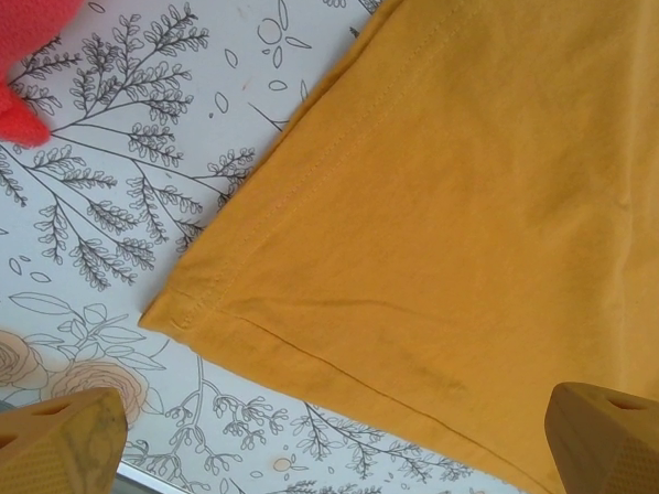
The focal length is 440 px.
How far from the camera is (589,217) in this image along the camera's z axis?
0.688 feet

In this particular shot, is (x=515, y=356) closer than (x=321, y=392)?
No

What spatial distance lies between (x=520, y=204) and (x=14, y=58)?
197 mm

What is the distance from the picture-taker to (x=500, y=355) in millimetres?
230

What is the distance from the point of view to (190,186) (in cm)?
16.1

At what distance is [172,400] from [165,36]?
0.149 metres

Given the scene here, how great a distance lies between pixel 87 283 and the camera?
166 mm

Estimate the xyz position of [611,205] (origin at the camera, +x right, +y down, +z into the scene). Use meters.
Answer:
(0.137, -0.020, 0.211)

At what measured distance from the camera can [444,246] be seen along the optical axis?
0.644 ft

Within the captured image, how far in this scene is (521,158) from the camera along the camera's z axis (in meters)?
0.189

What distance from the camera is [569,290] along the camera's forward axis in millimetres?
224

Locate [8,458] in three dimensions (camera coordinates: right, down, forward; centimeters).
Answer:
(-4.8, 3.1, 6.4)

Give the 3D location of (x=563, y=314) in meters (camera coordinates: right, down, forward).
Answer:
(0.124, 0.036, 0.229)

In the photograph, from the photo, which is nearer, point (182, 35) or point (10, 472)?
point (10, 472)

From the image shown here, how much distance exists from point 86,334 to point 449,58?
0.591 feet

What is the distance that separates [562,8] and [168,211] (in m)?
0.172

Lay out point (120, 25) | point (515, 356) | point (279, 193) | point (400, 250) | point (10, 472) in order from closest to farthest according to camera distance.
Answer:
point (10, 472), point (120, 25), point (279, 193), point (400, 250), point (515, 356)

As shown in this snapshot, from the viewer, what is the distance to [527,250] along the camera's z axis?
8.20 inches

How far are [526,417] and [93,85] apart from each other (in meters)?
0.271

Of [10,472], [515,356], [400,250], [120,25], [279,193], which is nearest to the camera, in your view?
[10,472]

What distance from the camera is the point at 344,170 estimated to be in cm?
17.2

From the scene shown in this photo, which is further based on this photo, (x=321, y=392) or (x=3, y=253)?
(x=321, y=392)

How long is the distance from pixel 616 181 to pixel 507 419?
0.142 m
